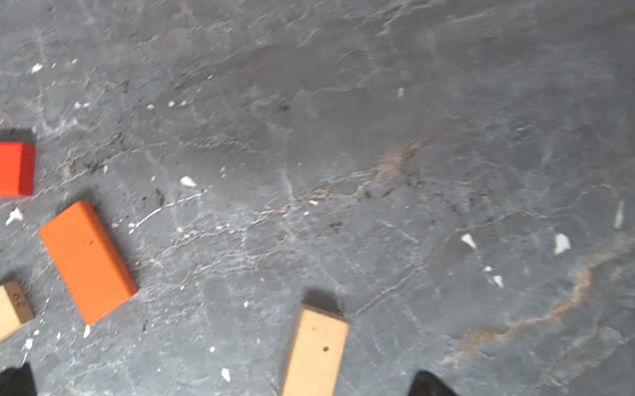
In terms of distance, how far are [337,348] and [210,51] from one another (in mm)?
174

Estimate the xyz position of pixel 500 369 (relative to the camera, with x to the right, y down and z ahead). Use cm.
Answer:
(9.1, 8.4, 24.5)

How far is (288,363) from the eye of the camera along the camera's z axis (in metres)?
0.221

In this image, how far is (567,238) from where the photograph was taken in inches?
9.98

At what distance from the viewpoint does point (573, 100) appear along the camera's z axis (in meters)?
0.258

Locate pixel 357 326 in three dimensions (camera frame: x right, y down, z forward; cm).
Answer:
(1.8, 6.6, 23.4)

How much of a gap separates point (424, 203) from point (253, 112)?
0.109 m

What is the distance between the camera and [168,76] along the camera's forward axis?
0.725ft

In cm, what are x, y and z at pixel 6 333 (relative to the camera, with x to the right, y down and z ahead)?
(-17.3, 7.3, 18.7)

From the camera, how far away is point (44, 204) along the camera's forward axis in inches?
8.10

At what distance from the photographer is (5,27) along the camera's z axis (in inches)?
8.06

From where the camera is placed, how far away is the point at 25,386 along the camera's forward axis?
8.0 cm

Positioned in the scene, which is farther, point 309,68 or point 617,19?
point 617,19

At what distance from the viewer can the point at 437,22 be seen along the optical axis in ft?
0.815

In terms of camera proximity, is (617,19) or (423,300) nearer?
(423,300)

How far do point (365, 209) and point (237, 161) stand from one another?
0.078 metres

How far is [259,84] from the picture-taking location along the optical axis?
0.230 m

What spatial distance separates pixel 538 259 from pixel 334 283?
0.110 m

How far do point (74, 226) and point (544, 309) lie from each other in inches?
10.24

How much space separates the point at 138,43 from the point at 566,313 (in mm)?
280

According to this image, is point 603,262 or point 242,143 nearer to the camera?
point 242,143
